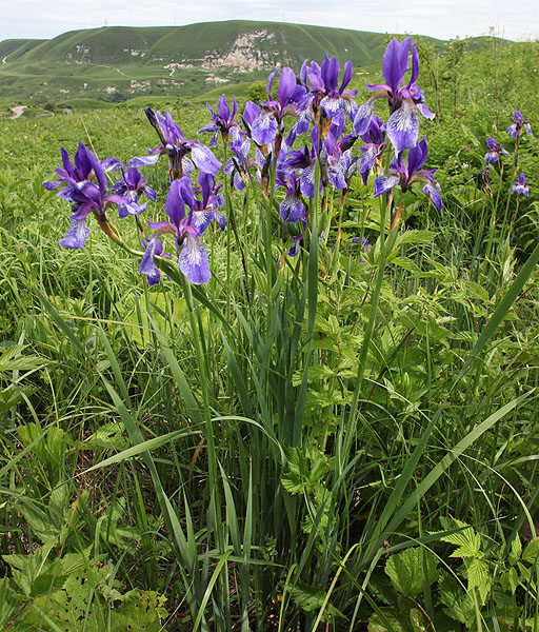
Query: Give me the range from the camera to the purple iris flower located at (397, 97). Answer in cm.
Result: Depth: 55.1 centimetres.
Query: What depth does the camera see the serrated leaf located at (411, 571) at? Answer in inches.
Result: Roughly 23.9 inches.
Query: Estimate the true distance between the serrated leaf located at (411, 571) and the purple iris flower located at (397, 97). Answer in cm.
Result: The distance is about 44.7 centimetres.
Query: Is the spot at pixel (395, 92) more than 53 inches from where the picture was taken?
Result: no
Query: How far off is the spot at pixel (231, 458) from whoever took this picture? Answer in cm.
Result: Somewhere near 73.6 centimetres.
